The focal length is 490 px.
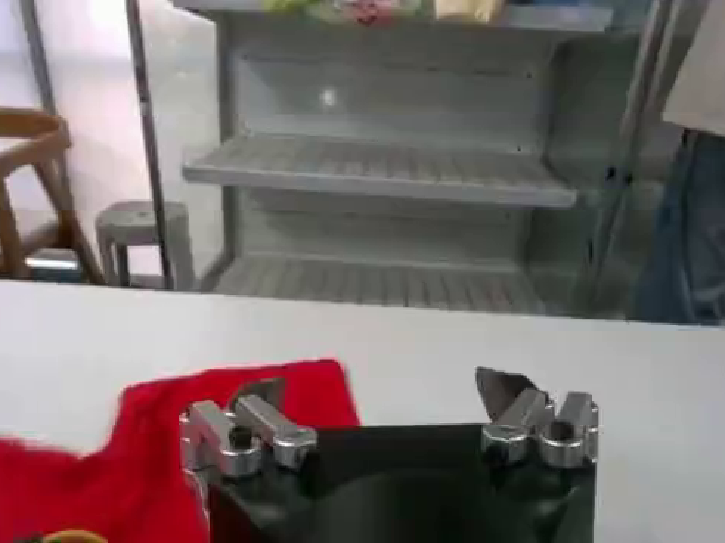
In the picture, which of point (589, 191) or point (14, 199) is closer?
point (589, 191)

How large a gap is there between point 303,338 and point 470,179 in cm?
81.9

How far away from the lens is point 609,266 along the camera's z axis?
40.71 inches

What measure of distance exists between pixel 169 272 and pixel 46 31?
41.99 inches

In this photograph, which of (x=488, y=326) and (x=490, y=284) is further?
(x=490, y=284)

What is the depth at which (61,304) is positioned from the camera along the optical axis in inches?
17.24

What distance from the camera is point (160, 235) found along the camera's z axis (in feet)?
3.56

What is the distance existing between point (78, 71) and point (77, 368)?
1648 mm

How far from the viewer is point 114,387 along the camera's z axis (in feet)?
1.11

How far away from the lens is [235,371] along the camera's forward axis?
14.07 inches

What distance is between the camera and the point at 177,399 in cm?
32.9

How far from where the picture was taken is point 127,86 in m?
1.64

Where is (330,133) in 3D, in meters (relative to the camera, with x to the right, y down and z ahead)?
(-0.093, -0.396, 1.418)

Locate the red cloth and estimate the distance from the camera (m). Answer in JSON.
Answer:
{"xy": [43, 474], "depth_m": 0.267}

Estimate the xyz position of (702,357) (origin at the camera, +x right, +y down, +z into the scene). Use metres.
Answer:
(0.285, 0.072, 0.399)

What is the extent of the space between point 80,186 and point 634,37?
1.79 m

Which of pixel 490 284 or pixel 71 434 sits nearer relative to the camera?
pixel 71 434

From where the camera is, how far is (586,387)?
0.36 metres
